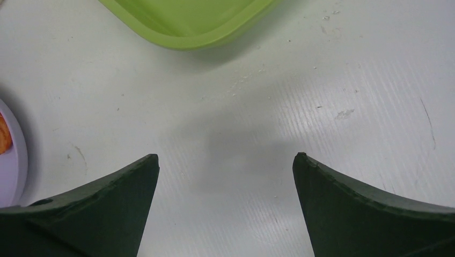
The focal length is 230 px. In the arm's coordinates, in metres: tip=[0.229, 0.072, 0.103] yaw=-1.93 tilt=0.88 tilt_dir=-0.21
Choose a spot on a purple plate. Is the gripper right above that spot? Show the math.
Purple plate: at (13, 159)
Spot straight below the gripper: (242, 146)
Offset right in the picture ≈ -0.277 m
Offset up in the picture ≈ -0.018 m
Picture right, in the arm's axes = (cos(yaw), sin(yaw)) = (cos(-1.93), sin(-1.93)) = (-0.352, -0.936)
Picture up, in the arm's axes = (-sin(yaw), cos(yaw)) = (0.936, -0.352)
Move = offset right * picture right + offset up * picture up = -0.277 * (-0.352, -0.936) + (-0.018) * (0.936, -0.352) = (0.081, 0.266) m
Goal = tip + move = (0.229, 0.072) + (0.081, 0.266) = (0.310, 0.338) m
Distance to move = sqrt(0.081^2 + 0.266^2) = 0.278 m
Lined up (within 0.02 m)? 0.278 >= 0.02, so no
